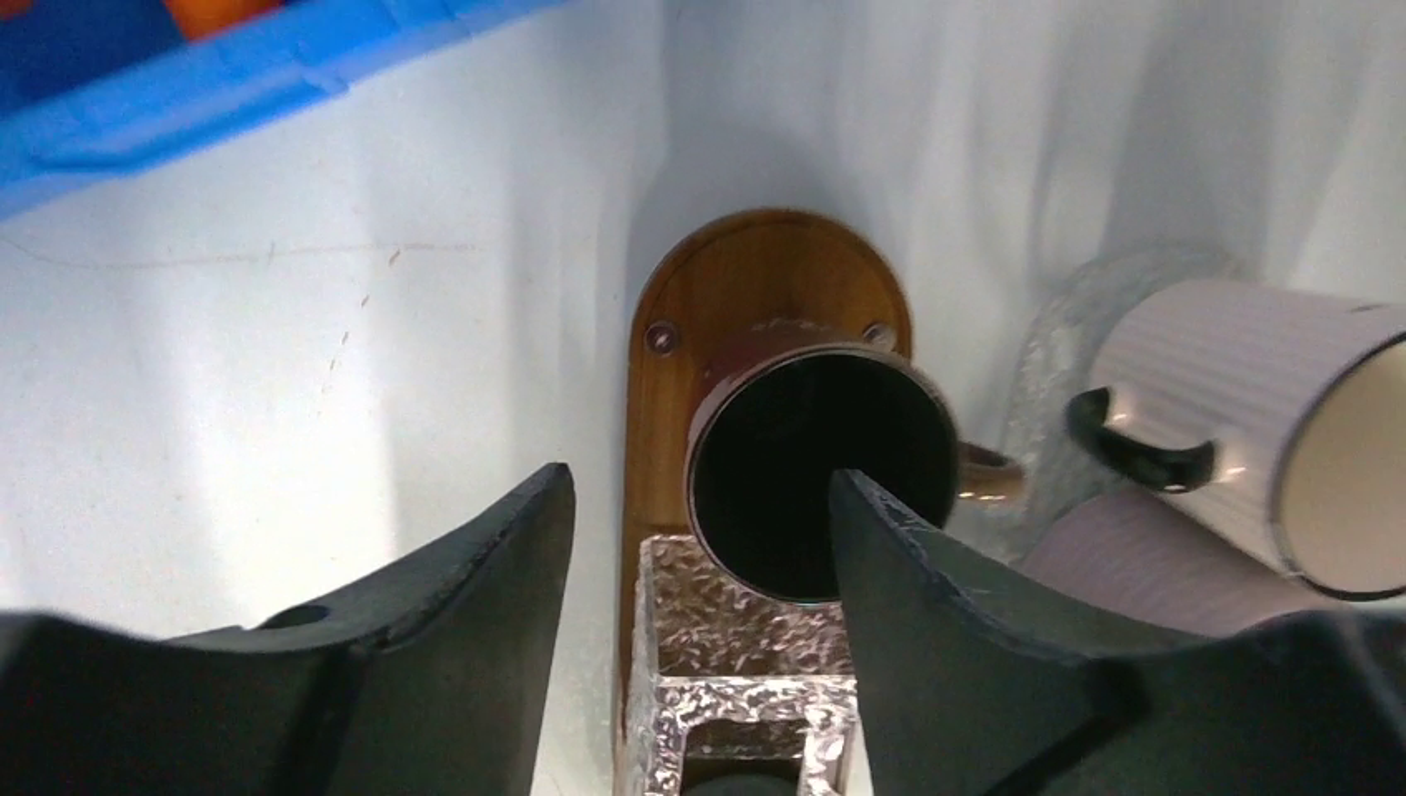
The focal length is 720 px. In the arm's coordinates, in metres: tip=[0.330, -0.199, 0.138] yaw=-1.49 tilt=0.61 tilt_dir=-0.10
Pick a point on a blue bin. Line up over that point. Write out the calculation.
Blue bin: at (125, 95)
Where the gripper would land: (690, 457)
Offset right in the picture ~ -0.138 m
Offset up in the picture ~ 0.085 m
Picture right, in the arm's axes = (cos(yaw), sin(yaw)) = (cos(-1.49), sin(-1.49)) = (0.081, -0.997)
Picture up, in the arm's axes = (-sin(yaw), cos(yaw)) = (0.997, 0.081)
Move = offset right * picture right + offset up * picture up = -0.138 * (0.081, -0.997) + 0.085 * (0.997, 0.081) = (0.074, 0.144) m
Target = tip + move = (0.330, -0.199) + (0.074, 0.144) = (0.404, -0.055) m
Distance to move = sqrt(0.074**2 + 0.144**2) = 0.162 m
Lined up to begin with (within 0.02 m)? 0.162 >= 0.02, so no
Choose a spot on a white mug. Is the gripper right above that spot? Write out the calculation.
White mug: at (1242, 405)
Where the gripper would land: (690, 457)
Offset right in the picture ~ 0.169 m
Offset up in the picture ~ -0.002 m
Picture right, in the arm's axes = (cos(yaw), sin(yaw)) = (cos(-1.49), sin(-1.49)) = (0.081, -0.997)
Picture up, in the arm's axes = (-sin(yaw), cos(yaw)) = (0.997, 0.081)
Move = offset right * picture right + offset up * picture up = 0.169 * (0.081, -0.997) + (-0.002) * (0.997, 0.081) = (0.012, -0.169) m
Target = tip + move = (0.330, -0.199) + (0.012, -0.169) = (0.342, -0.368) m
Distance to move = sqrt(0.012**2 + (-0.169)**2) = 0.169 m
Lined up (within 0.02 m)? 0.169 >= 0.02, so no
